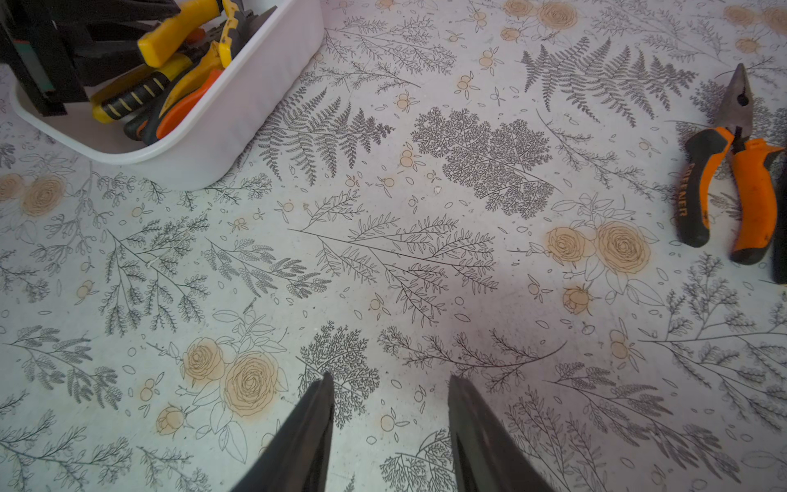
### So is the white storage box seen at (195, 154) closer to the fingertips, or the pliers seen at (709, 146)?
The white storage box.

